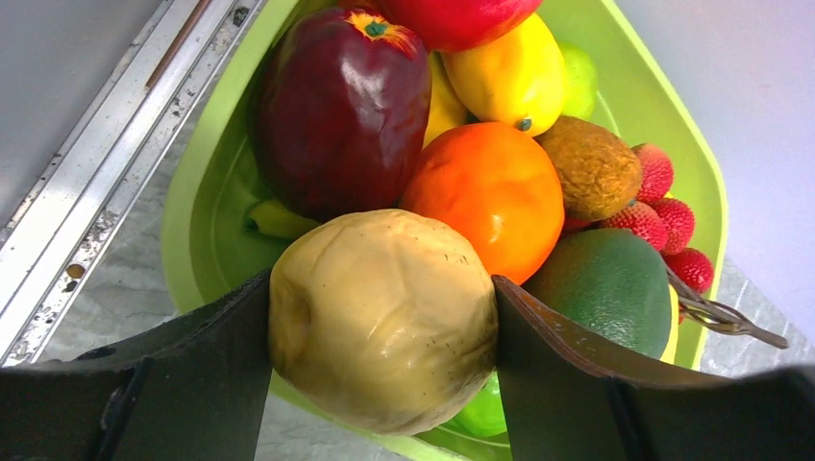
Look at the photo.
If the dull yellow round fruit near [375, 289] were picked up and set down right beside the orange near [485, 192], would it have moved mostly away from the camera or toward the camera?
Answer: away from the camera
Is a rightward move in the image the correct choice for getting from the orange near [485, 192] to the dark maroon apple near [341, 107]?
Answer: no
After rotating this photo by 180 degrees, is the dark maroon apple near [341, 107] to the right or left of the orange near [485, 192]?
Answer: right
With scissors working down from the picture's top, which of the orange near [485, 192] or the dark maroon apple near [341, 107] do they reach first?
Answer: the dark maroon apple
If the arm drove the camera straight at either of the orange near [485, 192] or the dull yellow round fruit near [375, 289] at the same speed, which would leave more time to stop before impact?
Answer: the orange
